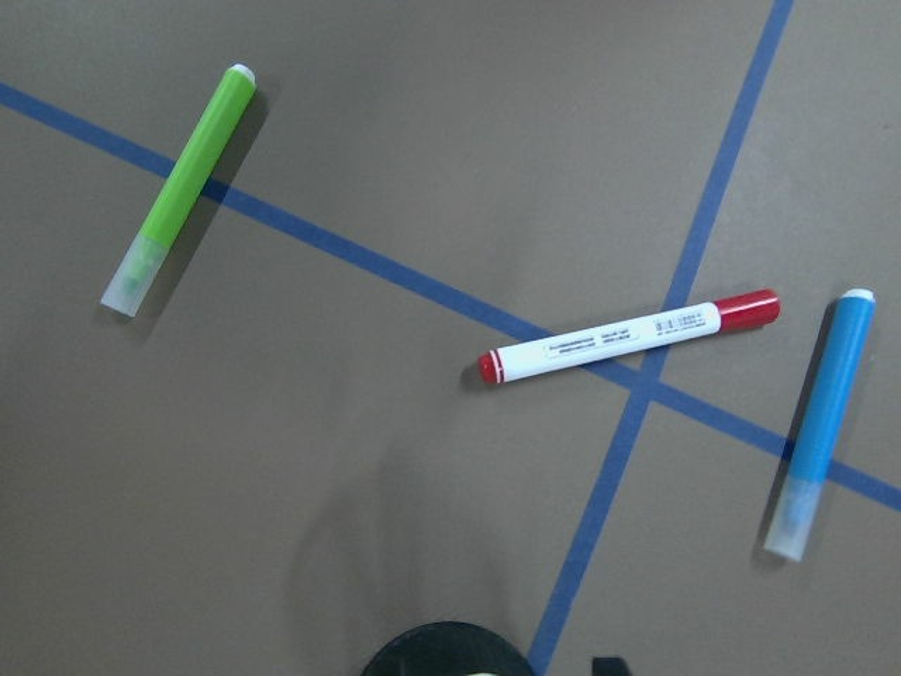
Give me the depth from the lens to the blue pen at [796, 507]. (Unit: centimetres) approx. 28.3 cm
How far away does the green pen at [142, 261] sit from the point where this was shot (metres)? approx. 0.290 m
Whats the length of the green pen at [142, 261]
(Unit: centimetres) approx. 12.7 cm
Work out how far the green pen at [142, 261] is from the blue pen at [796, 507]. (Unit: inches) approx. 12.1 in
